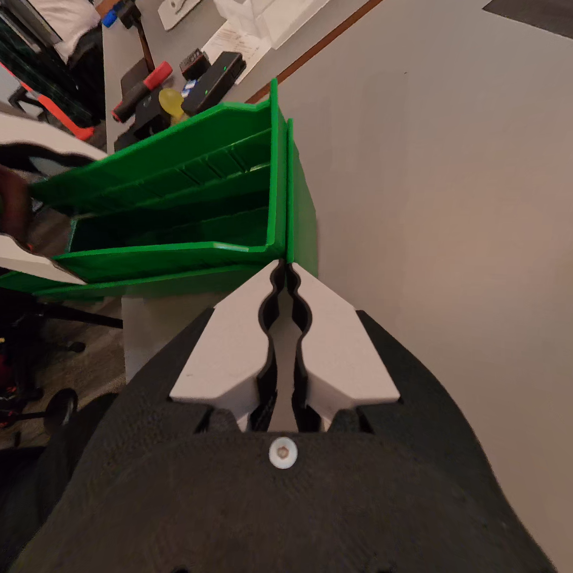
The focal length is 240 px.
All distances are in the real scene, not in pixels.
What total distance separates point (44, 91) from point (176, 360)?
2.128 metres

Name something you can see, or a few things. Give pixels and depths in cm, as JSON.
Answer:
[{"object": "pale table", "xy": [449, 248], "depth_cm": 20.2}]

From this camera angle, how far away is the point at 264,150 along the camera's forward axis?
0.184 m

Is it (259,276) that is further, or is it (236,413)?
(259,276)

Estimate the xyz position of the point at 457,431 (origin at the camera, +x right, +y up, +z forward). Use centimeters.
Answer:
(4.1, -3.4, 5.7)

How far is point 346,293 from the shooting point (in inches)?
8.87

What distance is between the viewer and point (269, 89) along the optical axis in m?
0.379

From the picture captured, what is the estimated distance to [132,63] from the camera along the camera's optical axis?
0.695 meters

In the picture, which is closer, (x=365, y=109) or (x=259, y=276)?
(x=259, y=276)

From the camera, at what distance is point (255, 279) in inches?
4.45

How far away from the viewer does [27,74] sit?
124.7 cm

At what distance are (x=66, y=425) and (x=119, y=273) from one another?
0.981 ft

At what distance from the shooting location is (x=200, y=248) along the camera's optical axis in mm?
136

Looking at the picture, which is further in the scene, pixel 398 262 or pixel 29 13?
pixel 29 13

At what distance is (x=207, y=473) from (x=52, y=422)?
1.900m

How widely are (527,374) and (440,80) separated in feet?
0.977

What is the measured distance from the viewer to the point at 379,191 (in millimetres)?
246

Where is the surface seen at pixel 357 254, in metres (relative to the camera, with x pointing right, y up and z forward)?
(0.069, 0.031, 0.233)
